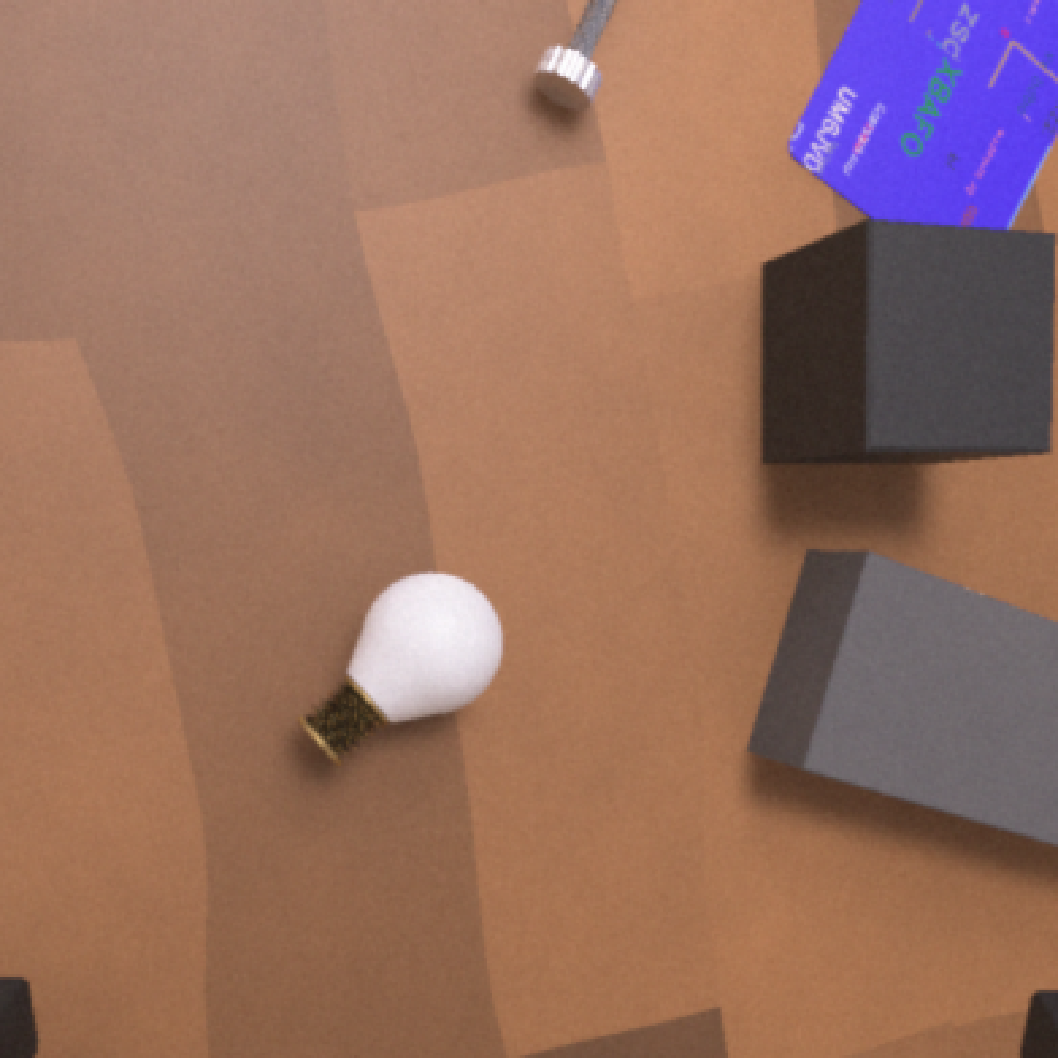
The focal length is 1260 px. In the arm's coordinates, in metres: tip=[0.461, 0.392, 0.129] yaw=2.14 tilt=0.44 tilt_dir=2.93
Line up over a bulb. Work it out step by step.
Bulb: pixel (412, 661)
Spot straight below the gripper: (355, 812)
Gap right in the picture ≈ 0.006 m
Gap up in the picture ≈ 0.031 m
Picture right, in the arm's axes = (cos(yaw), sin(yaw)) = (cos(2.14), sin(2.14)) = (-0.539, 0.842)
Picture up, in the arm's axes = (-sin(yaw), cos(yaw)) = (-0.842, -0.539)
Move = gap right * picture right + gap up * picture up = 0.006 * (-0.539, 0.842) + 0.031 * (-0.842, -0.539) = (-0.029, -0.012) m
New position = tip + move = (0.461, 0.392) + (-0.029, -0.012) = (0.432, 0.380) m
Distance to move = sqrt((-0.029)^2 + (-0.012)^2) = 0.031 m
Lined up to begin with (within 0.02 m)? 0.031 >= 0.02, so no
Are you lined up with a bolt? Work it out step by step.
Bolt: pixel (572, 66)
Spot straight below the gripper: (355, 812)
Gap right in the picture ≈ 0.036 m
Gap up in the picture ≈ 0.138 m
Picture right, in the arm's axes = (cos(yaw), sin(yaw)) = (cos(2.14), sin(2.14)) = (-0.539, 0.842)
Picture up, in the arm's axes = (-sin(yaw), cos(yaw)) = (-0.842, -0.539)
Move = gap right * picture right + gap up * picture up = 0.036 * (-0.539, 0.842) + 0.138 * (-0.842, -0.539) = (-0.136, -0.044) m
New position = tip + move = (0.461, 0.392) + (-0.136, -0.044) = (0.325, 0.348) m
Distance to move = sqrt((-0.136)^2 + (-0.044)^2) = 0.143 m
Lined up (within 0.02 m)? 0.143 >= 0.02, so no
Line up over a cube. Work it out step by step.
Cube: pixel (907, 345)
Spot straight below the gripper: (355, 812)
Gap right in the picture ≈ 0.091 m
Gap up in the picture ≈ 0.088 m
Picture right, in the arm's axes = (cos(yaw), sin(yaw)) = (cos(2.14), sin(2.14)) = (-0.539, 0.842)
Picture up, in the arm's axes = (-sin(yaw), cos(yaw)) = (-0.842, -0.539)
Move = gap right * picture right + gap up * picture up = 0.091 * (-0.539, 0.842) + 0.088 * (-0.842, -0.539) = (-0.123, 0.029) m
New position = tip + move = (0.461, 0.392) + (-0.123, 0.029) = (0.338, 0.421) m
Distance to move = sqrt((-0.123)^2 + 0.029^2) = 0.126 m
Lined up to begin with (within 0.02 m)? 0.126 >= 0.02, so no
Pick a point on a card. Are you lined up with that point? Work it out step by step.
Card: pixel (948, 104)
Spot straight below the gripper: (355, 812)
Gap right in the picture ≈ 0.125 m
Gap up in the picture ≈ 0.147 m
Picture right, in the arm's axes = (cos(yaw), sin(yaw)) = (cos(2.14), sin(2.14)) = (-0.539, 0.842)
Picture up, in the arm's axes = (-sin(yaw), cos(yaw)) = (-0.842, -0.539)
Move = gap right * picture right + gap up * picture up = 0.125 * (-0.539, 0.842) + 0.147 * (-0.842, -0.539) = (-0.191, 0.026) m
New position = tip + move = (0.461, 0.392) + (-0.191, 0.026) = (0.270, 0.418) m
Distance to move = sqrt((-0.191)^2 + 0.026^2) = 0.193 m
Lined up (within 0.02 m)? 0.193 >= 0.02, so no
